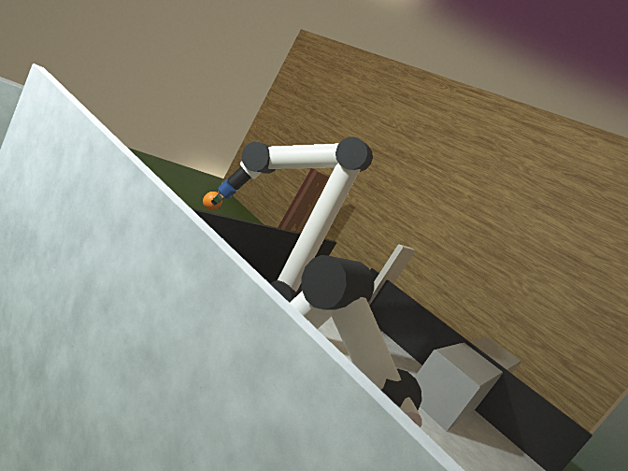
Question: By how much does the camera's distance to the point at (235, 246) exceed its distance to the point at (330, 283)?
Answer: 1.18 m

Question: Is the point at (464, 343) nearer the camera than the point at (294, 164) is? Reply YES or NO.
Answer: NO

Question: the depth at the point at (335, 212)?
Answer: 1.48 m

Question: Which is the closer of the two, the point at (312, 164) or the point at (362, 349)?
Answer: the point at (362, 349)

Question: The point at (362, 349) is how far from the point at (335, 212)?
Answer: 0.75 m

